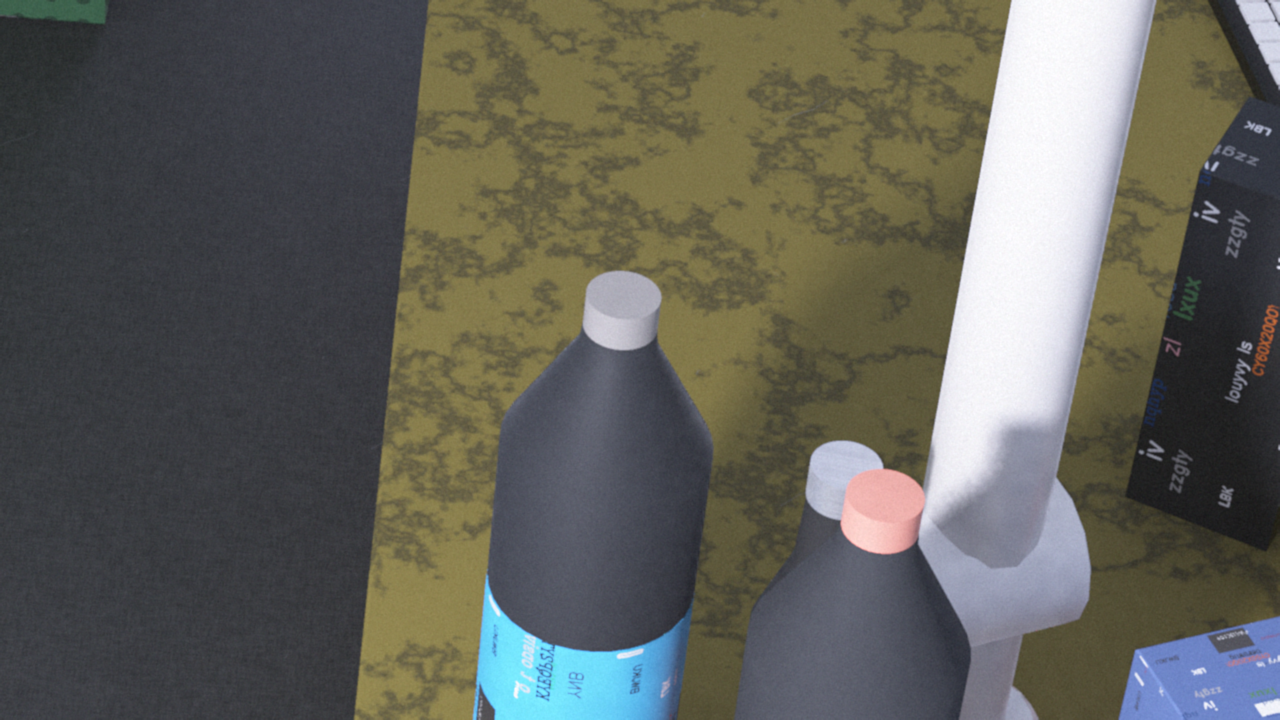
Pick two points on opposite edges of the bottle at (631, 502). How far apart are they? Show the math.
True size ~ 8.6 cm
Endpoints: (495, 490), (705, 510)
Size in the image = sqrt((705 - 495)**2 + (510 - 490)**2) = 211 px
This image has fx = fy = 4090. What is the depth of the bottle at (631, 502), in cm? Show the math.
Distance = focal length * true size / size in the image = 4090 * 8.6 / 211 = 166.7 cm
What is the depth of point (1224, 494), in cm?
199.9
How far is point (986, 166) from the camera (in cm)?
163.9
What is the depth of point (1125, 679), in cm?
193.2
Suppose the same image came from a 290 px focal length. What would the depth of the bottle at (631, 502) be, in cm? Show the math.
Distance = focal length * true size / size in the image = 290 * 8.6 / 211 = 11.8 cm
